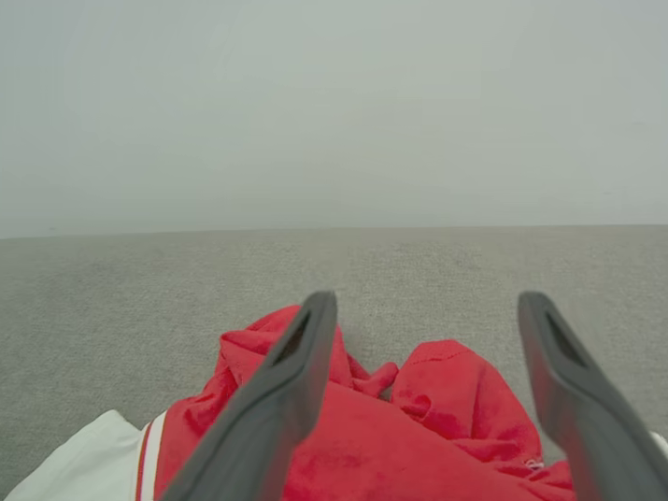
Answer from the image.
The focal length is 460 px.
Q1. the depth at pixel (103, 336)?
A1. roughly 39.8 cm

Q2. How far back from the lens is pixel (541, 385)?
A2. roughly 8.3 cm

Q3. From pixel (550, 246), how far is pixel (171, 55)?
A3. roughly 53.5 cm

Q4. Of pixel (12, 264) and pixel (550, 246), which one is farther from the camera?
A4. pixel (12, 264)

Q5. Along the viewing direction, how far away is pixel (171, 55)?
A5. roughly 64.8 cm

Q6. Which is farther out, pixel (602, 99) or pixel (420, 310)?
A6. pixel (602, 99)

